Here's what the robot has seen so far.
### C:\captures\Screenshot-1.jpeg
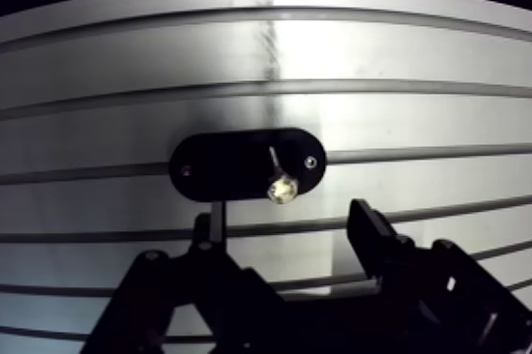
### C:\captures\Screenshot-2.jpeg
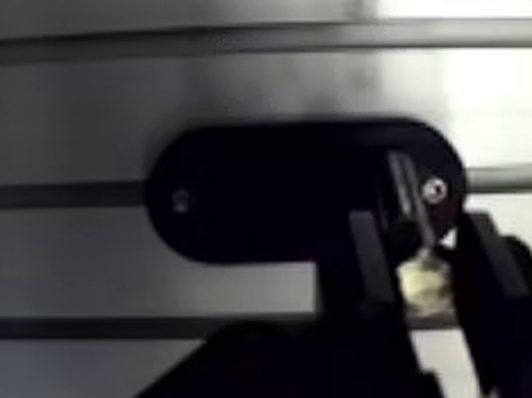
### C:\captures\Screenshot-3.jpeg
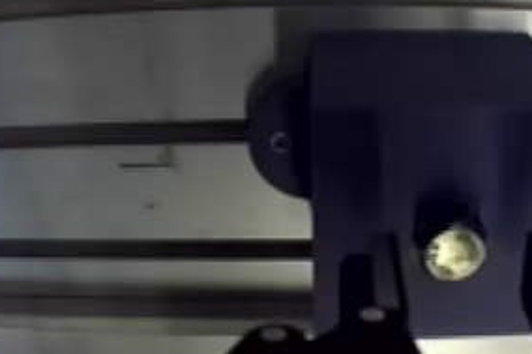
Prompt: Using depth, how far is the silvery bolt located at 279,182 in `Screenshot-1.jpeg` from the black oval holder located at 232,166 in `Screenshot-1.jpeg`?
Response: Measured point to point, the silvery bolt located at 279,182 in `Screenshot-1.jpeg` and the black oval holder located at 232,166 in `Screenshot-1.jpeg` are 50 mm apart.

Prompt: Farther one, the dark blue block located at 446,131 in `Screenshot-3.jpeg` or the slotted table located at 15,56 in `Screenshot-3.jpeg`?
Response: Seen from the camera, of the dark blue block located at 446,131 in `Screenshot-3.jpeg` and the slotted table located at 15,56 in `Screenshot-3.jpeg` the further one is the slotted table.

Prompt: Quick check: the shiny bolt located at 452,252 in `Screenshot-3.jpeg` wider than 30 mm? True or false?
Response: False

